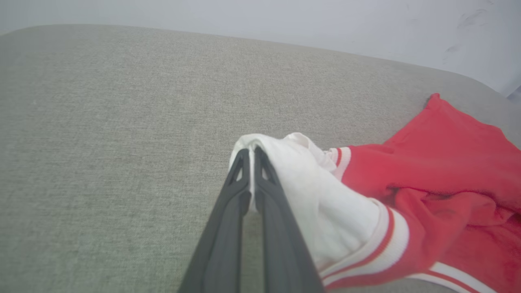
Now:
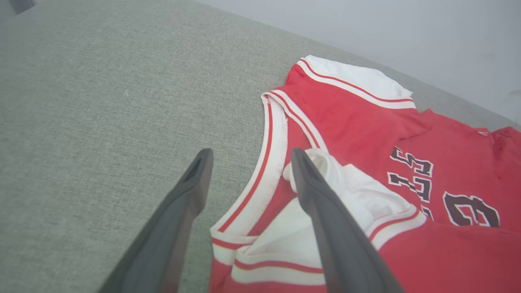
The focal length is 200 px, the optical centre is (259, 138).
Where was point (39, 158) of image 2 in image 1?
out of view
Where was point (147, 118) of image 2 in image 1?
[51, 118]
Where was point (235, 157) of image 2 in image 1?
[139, 136]
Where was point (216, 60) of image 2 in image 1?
[131, 63]
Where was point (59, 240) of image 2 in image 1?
out of view
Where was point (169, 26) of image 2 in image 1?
[87, 45]
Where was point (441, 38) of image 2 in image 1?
[364, 15]
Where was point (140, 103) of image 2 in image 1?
[46, 108]
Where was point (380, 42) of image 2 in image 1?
[312, 32]
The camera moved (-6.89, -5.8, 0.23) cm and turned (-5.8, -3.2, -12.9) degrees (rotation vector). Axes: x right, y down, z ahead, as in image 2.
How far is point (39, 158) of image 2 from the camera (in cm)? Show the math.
In image 1: out of view, so can't triangulate
Depth ≈ 13.7 cm
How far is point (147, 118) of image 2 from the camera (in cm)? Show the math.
In image 1: (51, 118)
Lens distortion: too large to triangulate
Depth ≈ 17.5 cm
